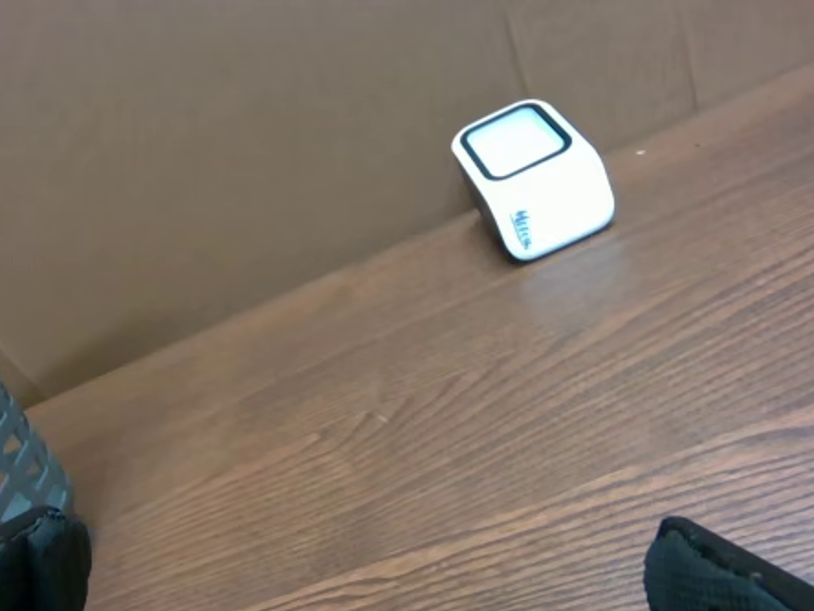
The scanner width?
About 9.5 cm.
